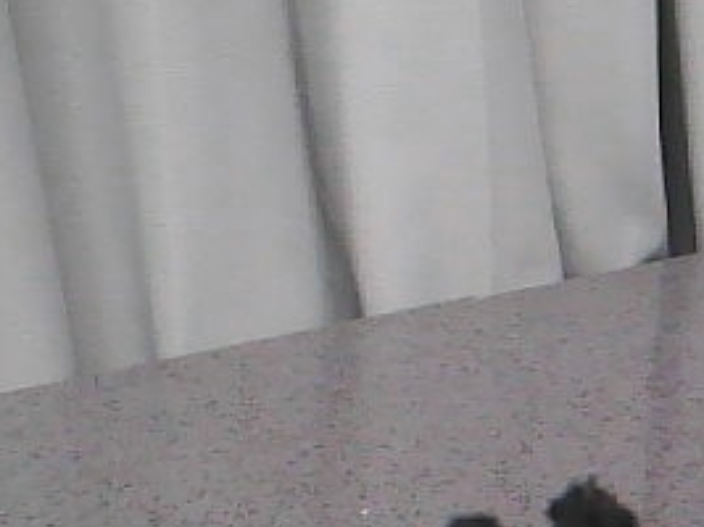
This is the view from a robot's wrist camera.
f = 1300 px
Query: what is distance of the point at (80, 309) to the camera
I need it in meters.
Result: Approx. 0.675 meters
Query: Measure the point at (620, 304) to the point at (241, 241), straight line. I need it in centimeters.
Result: Approx. 21.3 centimeters
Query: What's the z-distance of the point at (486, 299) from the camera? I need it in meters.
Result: Approx. 0.735 meters
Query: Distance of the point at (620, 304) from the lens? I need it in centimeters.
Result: Approx. 71.6 centimeters
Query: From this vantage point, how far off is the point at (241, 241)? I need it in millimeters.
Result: Approx. 674 millimeters
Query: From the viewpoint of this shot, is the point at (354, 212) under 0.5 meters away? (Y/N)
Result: N
